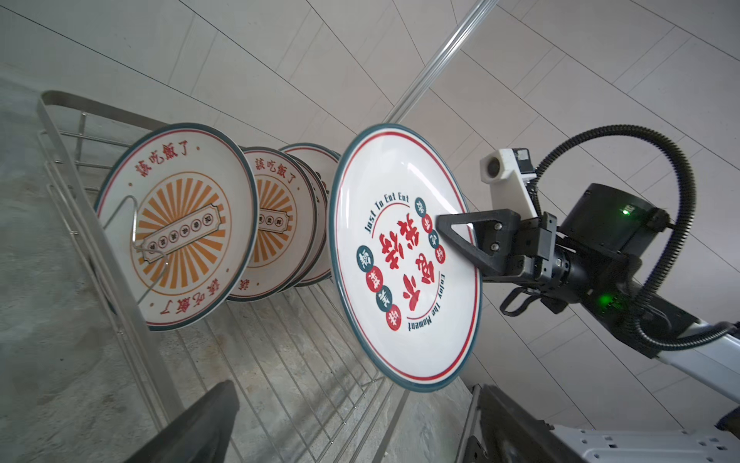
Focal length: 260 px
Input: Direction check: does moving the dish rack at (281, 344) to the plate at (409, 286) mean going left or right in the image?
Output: right
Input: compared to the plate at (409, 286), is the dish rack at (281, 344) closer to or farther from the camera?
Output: farther
